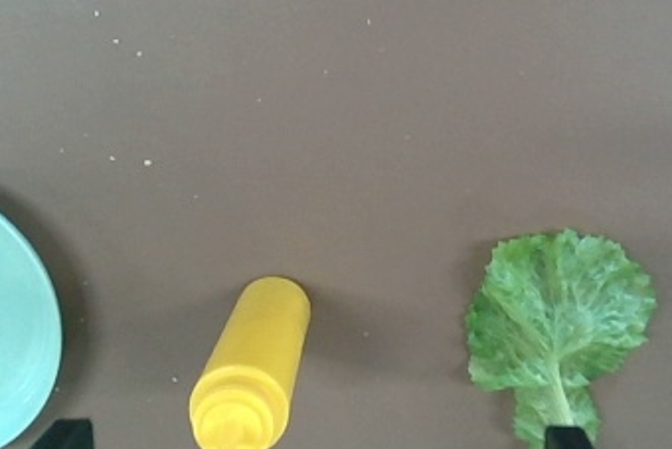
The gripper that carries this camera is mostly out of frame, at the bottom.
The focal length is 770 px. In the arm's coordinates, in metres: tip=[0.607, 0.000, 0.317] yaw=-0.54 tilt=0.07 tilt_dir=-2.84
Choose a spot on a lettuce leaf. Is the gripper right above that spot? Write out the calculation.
Lettuce leaf: pixel (562, 307)
Going straight down, the gripper lands at: (378, 173)
Offset right in the image ≈ 0.113 m
Offset up in the image ≈ -0.079 m
Image right, in the arm's axes = (cos(yaw), sin(yaw)) = (cos(-0.54), sin(-0.54)) = (0.858, -0.514)
Image up, in the arm's axes = (-sin(yaw), cos(yaw)) = (0.514, 0.858)
Move = offset right · image right + offset up · image up = 0.113 · (0.858, -0.514) + (-0.079) · (0.514, 0.858) = (0.056, -0.126) m
Target = tip + move = (0.607, 0.000) + (0.056, -0.126) = (0.663, -0.126) m
Distance to move = √(0.056² + (-0.126)²) = 0.138 m
Lined up (within 0.02 m)? 0.138 ≥ 0.02, so no
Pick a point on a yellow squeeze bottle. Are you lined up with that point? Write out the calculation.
Yellow squeeze bottle: pixel (242, 396)
Going straight down, the gripper lands at: (378, 173)
Offset right in the image ≈ -0.058 m
Offset up in the image ≈ -0.077 m
Image right, in the arm's axes = (cos(yaw), sin(yaw)) = (cos(-0.54), sin(-0.54)) = (0.858, -0.514)
Image up, in the arm's axes = (-sin(yaw), cos(yaw)) = (0.514, 0.858)
Move = offset right · image right + offset up · image up = -0.058 · (0.858, -0.514) + (-0.077) · (0.514, 0.858) = (-0.089, -0.036) m
Target = tip + move = (0.607, 0.000) + (-0.089, -0.036) = (0.518, -0.036) m
Distance to move = √((-0.089)² + (-0.036)²) = 0.096 m
Lined up (within 0.02 m)? 0.096 ≥ 0.02, so no
